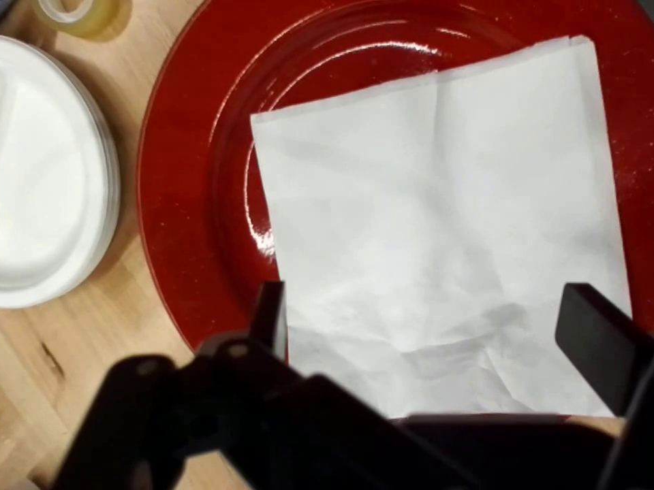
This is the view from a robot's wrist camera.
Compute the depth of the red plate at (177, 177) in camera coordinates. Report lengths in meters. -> 0.264 m
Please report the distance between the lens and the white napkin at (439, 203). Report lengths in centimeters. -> 24.4 cm
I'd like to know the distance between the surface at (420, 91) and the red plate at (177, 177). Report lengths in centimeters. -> 13.2 cm
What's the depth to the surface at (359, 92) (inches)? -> 9.6 in
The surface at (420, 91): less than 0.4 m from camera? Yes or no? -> yes
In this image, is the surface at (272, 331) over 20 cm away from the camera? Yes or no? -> no
